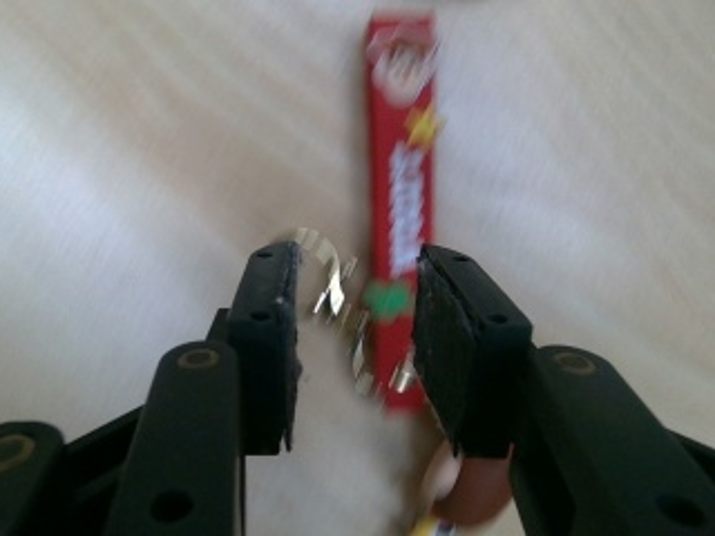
[request] Please report the distance between the lens and the surface at <358, 409>. Give it in metres.
[reply] The camera sees the surface at <358, 409> at a depth of 0.155m.
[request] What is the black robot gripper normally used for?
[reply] Grasping and picking up objects.
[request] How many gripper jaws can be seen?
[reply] There are two gripper jaws.
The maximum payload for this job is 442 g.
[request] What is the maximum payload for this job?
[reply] 442 g
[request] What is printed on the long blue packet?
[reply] The packet is red, not blue.
